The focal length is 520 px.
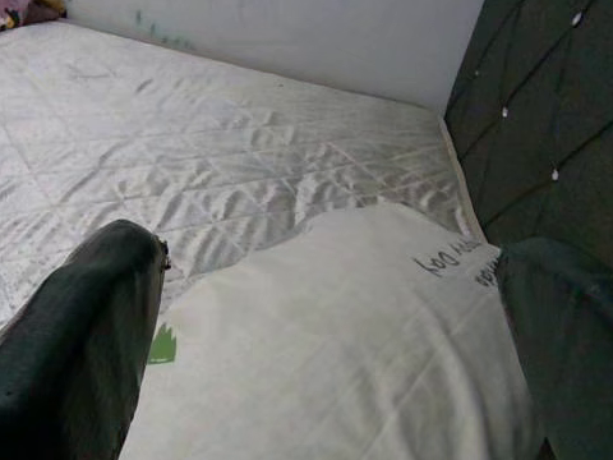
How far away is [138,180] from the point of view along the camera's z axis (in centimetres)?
82.1

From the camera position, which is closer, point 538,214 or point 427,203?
point 538,214

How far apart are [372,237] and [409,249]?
39 millimetres

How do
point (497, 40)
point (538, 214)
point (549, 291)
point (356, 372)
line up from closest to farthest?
point (549, 291), point (356, 372), point (538, 214), point (497, 40)

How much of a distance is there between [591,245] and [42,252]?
643mm

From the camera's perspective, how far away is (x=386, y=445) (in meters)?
0.33

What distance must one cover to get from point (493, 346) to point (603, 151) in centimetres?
30.3

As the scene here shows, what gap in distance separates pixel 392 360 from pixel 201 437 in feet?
0.48

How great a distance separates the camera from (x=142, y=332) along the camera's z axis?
0.09 m

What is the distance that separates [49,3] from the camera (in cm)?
133.0

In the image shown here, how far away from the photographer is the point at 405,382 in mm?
371

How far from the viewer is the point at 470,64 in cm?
121.3

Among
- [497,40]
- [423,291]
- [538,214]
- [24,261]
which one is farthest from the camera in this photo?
[497,40]

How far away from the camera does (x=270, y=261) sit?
1.592 ft

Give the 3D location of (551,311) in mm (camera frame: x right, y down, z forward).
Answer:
(40, 13, 86)

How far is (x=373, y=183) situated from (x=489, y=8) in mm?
526

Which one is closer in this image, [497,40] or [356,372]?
[356,372]

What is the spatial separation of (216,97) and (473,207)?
1.955ft

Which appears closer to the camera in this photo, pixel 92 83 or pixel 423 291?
pixel 423 291

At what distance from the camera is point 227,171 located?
2.963 feet

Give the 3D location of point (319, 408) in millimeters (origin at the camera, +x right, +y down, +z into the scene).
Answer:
(9, 115, 338)

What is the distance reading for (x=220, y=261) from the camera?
0.70 metres

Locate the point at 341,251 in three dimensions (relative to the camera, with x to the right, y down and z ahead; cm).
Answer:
(3.4, 2.1, 50.2)
